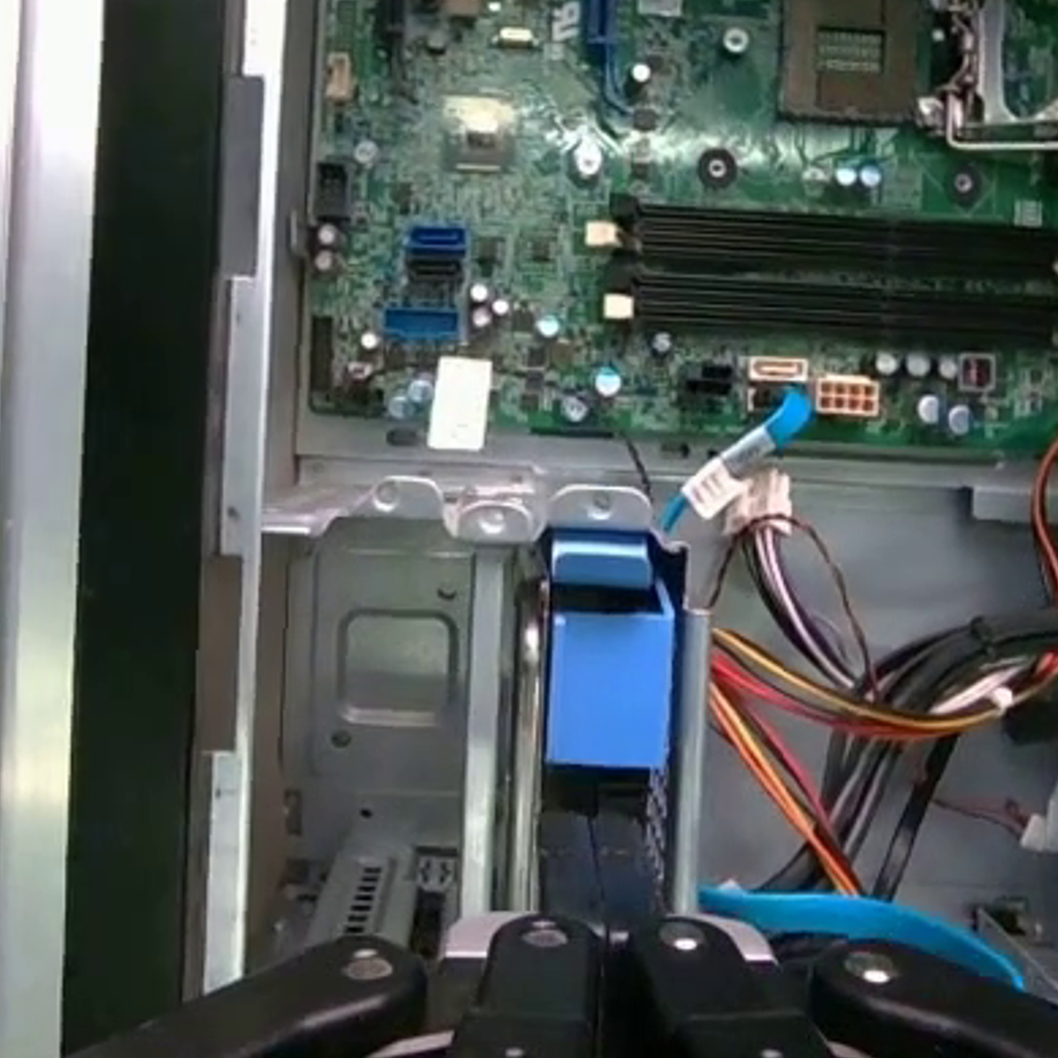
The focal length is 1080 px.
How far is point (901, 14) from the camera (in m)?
0.320
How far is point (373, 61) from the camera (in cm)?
32.0
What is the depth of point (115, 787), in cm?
16.6
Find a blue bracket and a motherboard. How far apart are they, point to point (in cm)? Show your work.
Blue bracket: pixel (616, 621), depth ~ 18.4 cm
Motherboard: pixel (735, 91), depth ~ 32.2 cm
Offset in the image plane ~ 14.5 cm
Depth offset = 32.2 - 18.4 = 13.8 cm
Total distance = sqrt(offset in the image plane**2 + depth offset**2) = sqrt(14.5**2 + 13.8**2) = 20.0 cm
